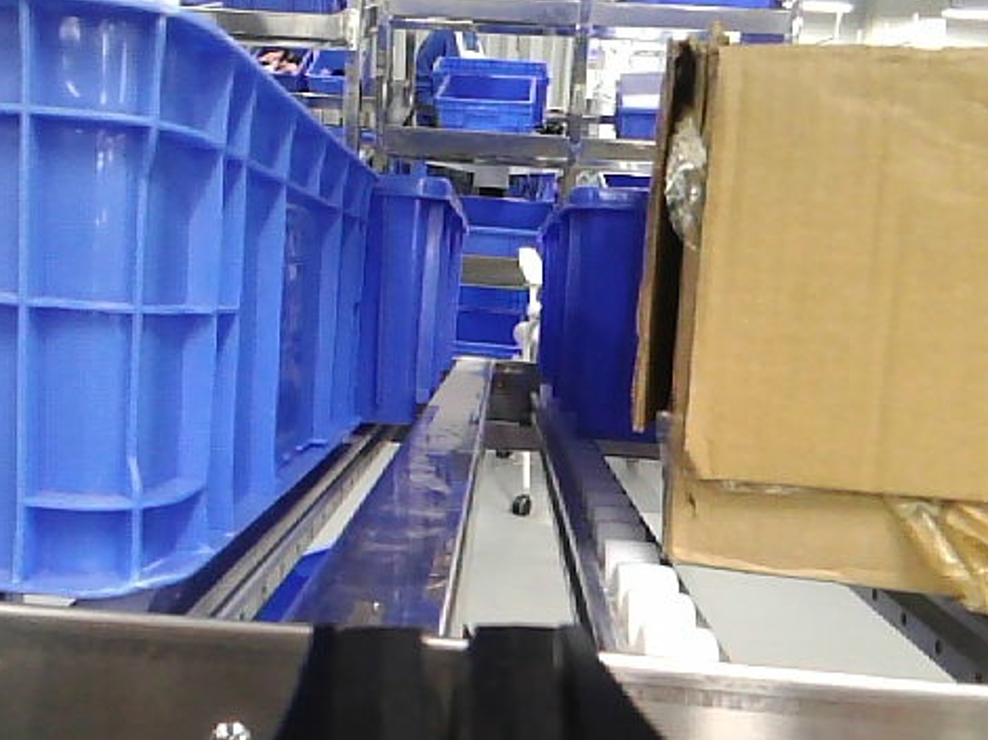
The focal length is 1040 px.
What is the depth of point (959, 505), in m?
0.375
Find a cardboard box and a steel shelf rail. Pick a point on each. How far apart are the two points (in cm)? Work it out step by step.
Cardboard box: pixel (898, 289), depth ≈ 36.8 cm
Steel shelf rail: pixel (28, 738), depth ≈ 23.2 cm
Gap in the image plane ≈ 27.8 cm
Depth gap = 36.8 − 23.2 = 13.6 cm
Straight-line distance = √(gap in the image plane² + depth gap²) = √(27.8² + 13.6²) = 30.9 cm
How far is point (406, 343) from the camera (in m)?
0.725
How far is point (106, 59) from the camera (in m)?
0.273
